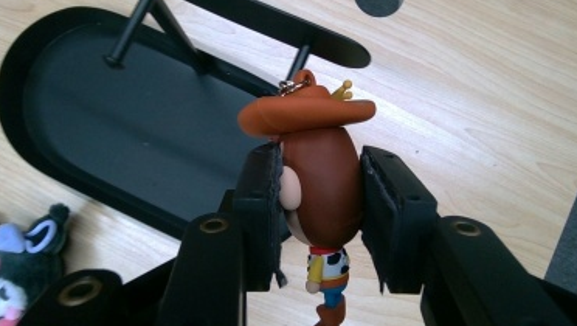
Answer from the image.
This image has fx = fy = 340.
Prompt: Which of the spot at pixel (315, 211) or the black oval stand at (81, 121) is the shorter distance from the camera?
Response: the spot at pixel (315, 211)

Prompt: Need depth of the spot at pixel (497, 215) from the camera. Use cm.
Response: approx. 31.2 centimetres

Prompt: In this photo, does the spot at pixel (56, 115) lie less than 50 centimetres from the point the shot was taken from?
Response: yep

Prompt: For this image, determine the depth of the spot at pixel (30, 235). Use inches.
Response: approx. 10.9 inches

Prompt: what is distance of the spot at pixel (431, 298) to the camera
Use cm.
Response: approx. 7.2 centimetres

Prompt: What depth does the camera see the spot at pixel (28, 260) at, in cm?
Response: approx. 26.9 centimetres

